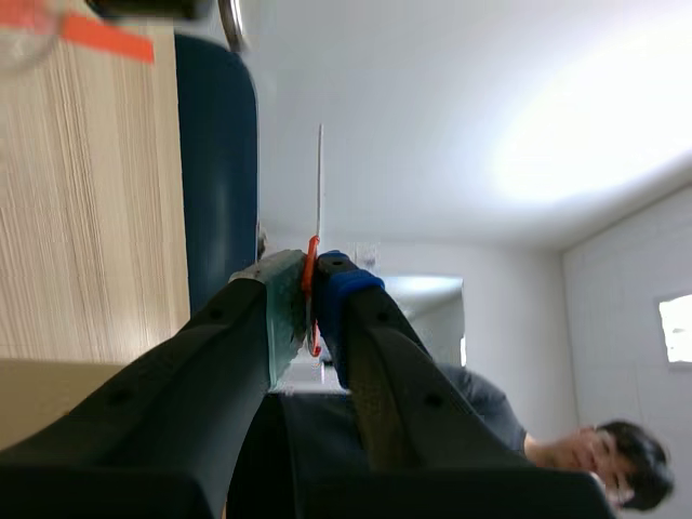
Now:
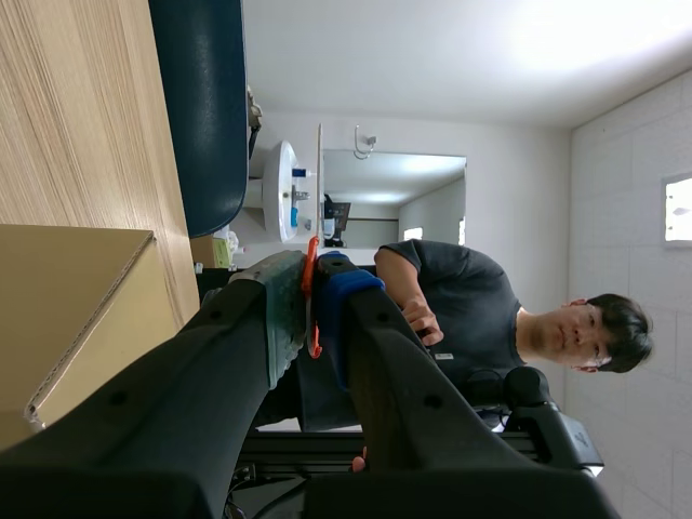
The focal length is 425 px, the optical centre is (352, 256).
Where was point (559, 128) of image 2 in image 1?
[550, 250]
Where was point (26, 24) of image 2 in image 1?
[88, 183]
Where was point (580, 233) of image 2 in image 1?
[582, 352]
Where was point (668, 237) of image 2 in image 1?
[671, 357]
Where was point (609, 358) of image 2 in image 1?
[631, 492]
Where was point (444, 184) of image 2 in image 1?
[443, 303]
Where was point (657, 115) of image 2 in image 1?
[640, 239]
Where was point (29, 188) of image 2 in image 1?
[64, 315]
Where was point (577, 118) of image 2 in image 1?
[566, 241]
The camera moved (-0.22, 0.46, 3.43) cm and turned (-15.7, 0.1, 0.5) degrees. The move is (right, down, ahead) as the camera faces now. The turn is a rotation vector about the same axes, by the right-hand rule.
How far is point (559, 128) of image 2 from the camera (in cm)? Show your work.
Same point in image 1: (550, 250)
Lens distortion: small
Without the rotation = (550, 250) rotated by (15.7, -0.1, -0.5) degrees = (557, 128)
Parallax in x = 557 - 559 = -2 px, too small to triangulate
Estimated depth ≈ 280.9 cm
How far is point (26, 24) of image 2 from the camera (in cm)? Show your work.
Same point in image 1: (88, 183)
Lens distortion: small
Without the rotation = (88, 183) rotated by (15.7, -0.1, -0.5) degrees = (62, 56)
Parallax in x = 62 - 26 = 36 px
Pixels from centre = 62 - 352 = -290 px
Depth = (focal length × move right - pixels from centre × move ahead) / parallax = (425 × (-0.22) - (-290) × 3.43) / 36 = (-93.5 - (-994.7)) / 36 = 901.2 / 36 = 25.0 cm
